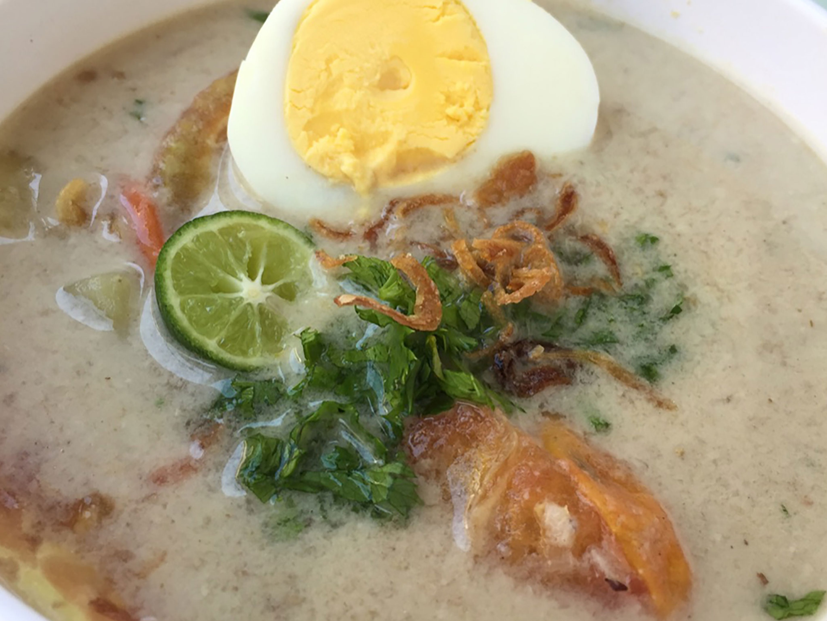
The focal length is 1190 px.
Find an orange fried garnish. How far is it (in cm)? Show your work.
Position in the image: (194, 145)
Opposite edges: (170, 203), (234, 71)
Span in pixels = √((234 − 170)² + (203 − 71)²) = 147 px
Actual span ≈ 2.4 cm
Distance from the camera = focal length × actual span / span in pixels = 1190 × 2.4 / 147 = 19.4 cm
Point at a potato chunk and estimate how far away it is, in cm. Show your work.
Position in the image: (108, 297)
Opposite edges: (64, 290), (139, 295)
Span in pixels = √((139 − 64)² + (295 − 290)²) = 75 px
Actual span ≈ 1.1 cm
Distance from the camera = focal length × actual span / span in pixels = 1190 × 1.1 / 75 = 17.5 cm
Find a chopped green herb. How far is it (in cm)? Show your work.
Position in the image: (331, 462)
Opposite edges: (245, 449), (412, 477)
Span in pixels = √((412 − 245)² + (477 − 449)²) = 169 px
Actual span ≈ 2.3 cm
Distance from the camera = focal length × actual span / span in pixels = 1190 × 2.3 / 169 = 16.2 cm
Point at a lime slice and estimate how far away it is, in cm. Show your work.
Position in the image: (232, 285)
Opposite edges: (196, 351), (272, 217)
Span in pixels = √((272 − 196)² + (351 − 217)²) = 154 px
Actual span ≈ 2.2 cm
Distance from the camera = focal length × actual span / span in pixels = 1190 × 2.2 / 154 = 17.0 cm
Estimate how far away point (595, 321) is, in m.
0.180
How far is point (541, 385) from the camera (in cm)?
17.0
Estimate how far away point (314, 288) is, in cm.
17.9
